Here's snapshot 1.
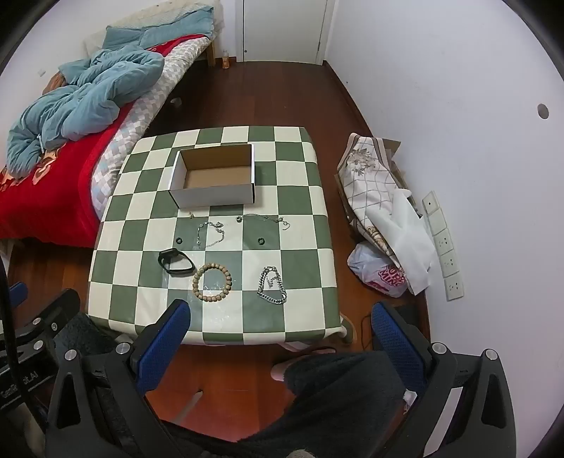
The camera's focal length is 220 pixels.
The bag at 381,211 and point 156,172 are 30 in apart.
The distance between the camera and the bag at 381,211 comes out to 30 in.
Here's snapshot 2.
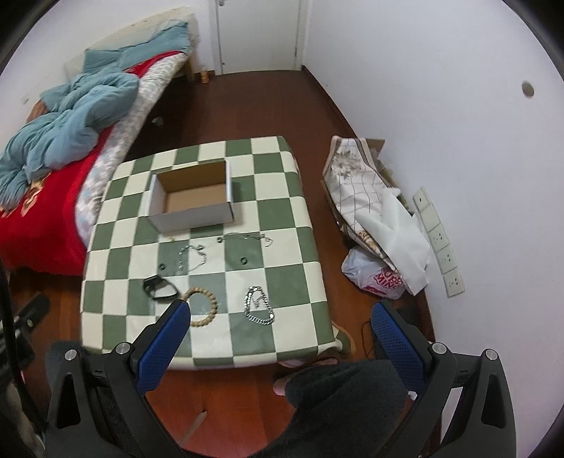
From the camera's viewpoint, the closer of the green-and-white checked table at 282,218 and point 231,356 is point 231,356.
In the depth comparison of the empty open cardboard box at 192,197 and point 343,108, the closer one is the empty open cardboard box at 192,197.
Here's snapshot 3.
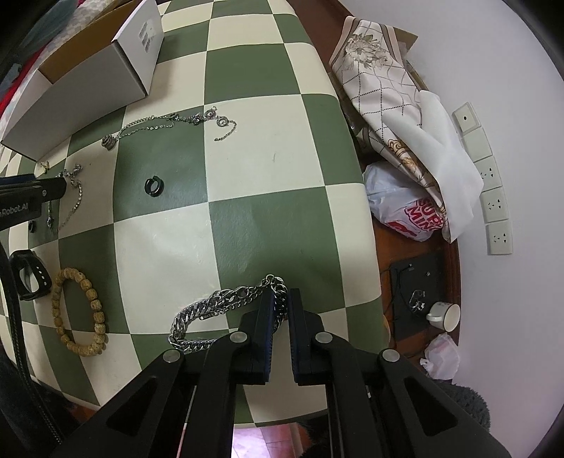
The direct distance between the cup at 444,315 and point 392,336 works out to 7 in.
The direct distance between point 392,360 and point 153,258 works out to 6 in.
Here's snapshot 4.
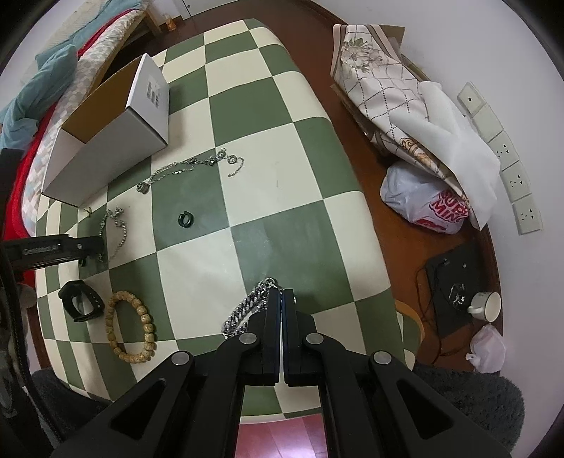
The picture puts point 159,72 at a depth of 7 in.
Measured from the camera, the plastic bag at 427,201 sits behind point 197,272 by 11 in.
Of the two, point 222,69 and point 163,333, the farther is point 222,69.
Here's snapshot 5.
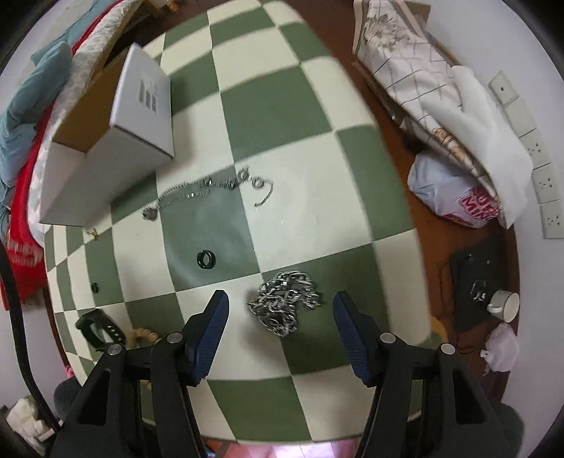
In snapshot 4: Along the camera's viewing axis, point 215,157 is 7 in out.
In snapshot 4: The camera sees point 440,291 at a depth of 20 in.
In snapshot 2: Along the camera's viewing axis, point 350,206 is 31 in out.
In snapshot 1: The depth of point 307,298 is 16 in.
